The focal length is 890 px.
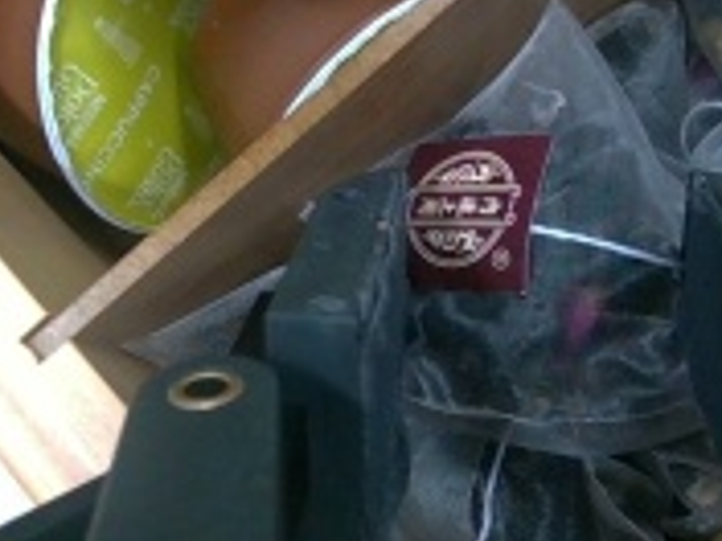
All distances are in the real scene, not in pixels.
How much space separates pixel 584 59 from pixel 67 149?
0.232 feet

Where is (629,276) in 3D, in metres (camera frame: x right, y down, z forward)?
(0.028, 0.001, 0.092)

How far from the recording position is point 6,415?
92mm

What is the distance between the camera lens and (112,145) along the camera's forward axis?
5.11 inches

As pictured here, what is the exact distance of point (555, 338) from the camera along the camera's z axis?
92 mm

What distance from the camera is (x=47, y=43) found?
4.65 inches

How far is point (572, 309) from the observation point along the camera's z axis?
0.092 meters

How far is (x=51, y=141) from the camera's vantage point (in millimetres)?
123

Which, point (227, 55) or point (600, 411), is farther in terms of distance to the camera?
point (227, 55)

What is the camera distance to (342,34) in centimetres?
11.6

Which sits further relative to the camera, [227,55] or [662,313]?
[227,55]

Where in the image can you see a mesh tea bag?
(531,297)

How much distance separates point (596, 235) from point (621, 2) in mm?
64

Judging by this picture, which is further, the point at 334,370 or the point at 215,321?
the point at 215,321

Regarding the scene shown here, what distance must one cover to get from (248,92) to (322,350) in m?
0.062

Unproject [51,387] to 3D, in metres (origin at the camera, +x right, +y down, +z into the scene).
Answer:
(-0.030, 0.011, 0.092)

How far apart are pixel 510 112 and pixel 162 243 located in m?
0.039

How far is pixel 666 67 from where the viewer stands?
0.443 feet
